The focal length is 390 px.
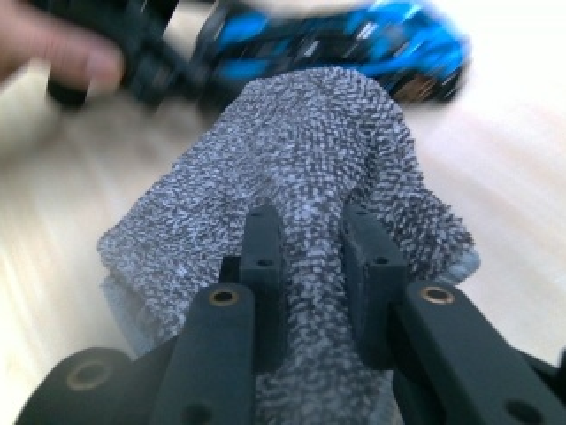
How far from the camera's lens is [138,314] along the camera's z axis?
0.411 ft

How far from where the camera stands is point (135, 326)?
0.417 ft

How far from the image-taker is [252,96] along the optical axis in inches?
6.69

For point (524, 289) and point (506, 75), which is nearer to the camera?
point (524, 289)

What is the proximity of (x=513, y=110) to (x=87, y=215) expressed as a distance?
0.228m

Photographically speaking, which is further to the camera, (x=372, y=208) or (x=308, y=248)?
(x=372, y=208)

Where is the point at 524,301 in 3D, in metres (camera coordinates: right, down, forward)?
(0.094, 0.035, 0.152)

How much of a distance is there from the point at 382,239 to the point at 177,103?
18.9cm

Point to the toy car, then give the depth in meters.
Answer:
(340, 41), 0.202 meters

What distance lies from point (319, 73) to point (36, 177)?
0.175m

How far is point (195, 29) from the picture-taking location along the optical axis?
0.898 ft

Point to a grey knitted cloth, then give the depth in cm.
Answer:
(313,177), 11.0 cm

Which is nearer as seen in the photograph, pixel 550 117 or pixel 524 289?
pixel 524 289

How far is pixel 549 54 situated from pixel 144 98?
21.8 centimetres

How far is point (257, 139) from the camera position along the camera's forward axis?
146 millimetres

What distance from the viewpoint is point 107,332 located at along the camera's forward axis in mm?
168

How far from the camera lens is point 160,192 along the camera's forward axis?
0.157 m

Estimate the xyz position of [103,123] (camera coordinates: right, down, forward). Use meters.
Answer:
(-0.112, -0.056, 0.236)

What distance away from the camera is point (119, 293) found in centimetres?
13.8
